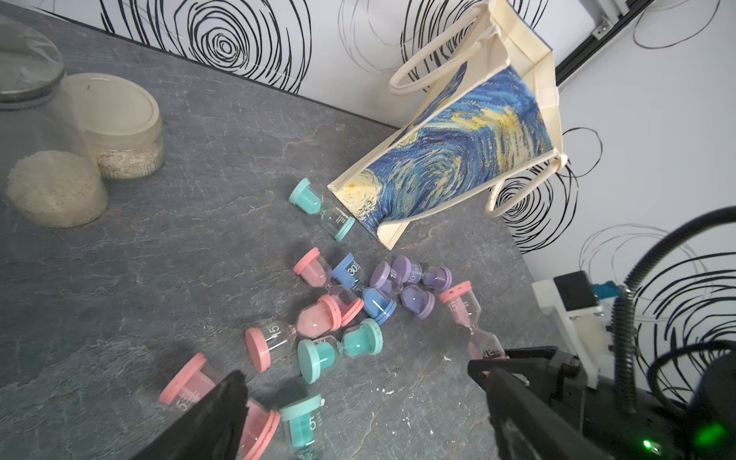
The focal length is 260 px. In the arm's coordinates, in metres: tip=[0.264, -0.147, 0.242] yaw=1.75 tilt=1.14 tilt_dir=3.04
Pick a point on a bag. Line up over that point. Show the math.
Bag: at (484, 130)
Spot straight below the gripper: (247, 402)
Gap right in the image ~ 0.187 m
Gap up in the image ~ 0.280 m
Image right, in the arm's axes = (cos(yaw), sin(yaw)) = (cos(1.75), sin(1.75)) = (-0.178, 0.984)
Image up, in the arm's axes = (-sin(yaw), cos(yaw)) = (-0.984, -0.178)
Move = gap right * image right + gap up * image up = 0.187 * (-0.178, 0.984) + 0.280 * (-0.984, -0.178) = (-0.309, 0.134) m
Goal = tip + move = (0.264, -0.147) + (-0.309, 0.134) = (-0.045, -0.013) m
Length of the move = sqrt((-0.309)**2 + 0.134**2) = 0.337 m
Lined up before moving (within 0.02 m)? 0.337 >= 0.02, so no
